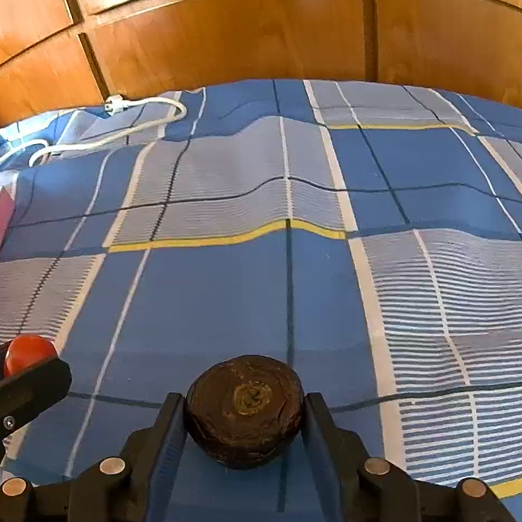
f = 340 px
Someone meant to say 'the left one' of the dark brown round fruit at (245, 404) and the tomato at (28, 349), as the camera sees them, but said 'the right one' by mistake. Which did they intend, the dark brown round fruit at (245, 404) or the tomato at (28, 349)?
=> the tomato
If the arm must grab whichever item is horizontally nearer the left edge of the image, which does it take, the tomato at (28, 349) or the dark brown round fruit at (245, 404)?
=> the tomato
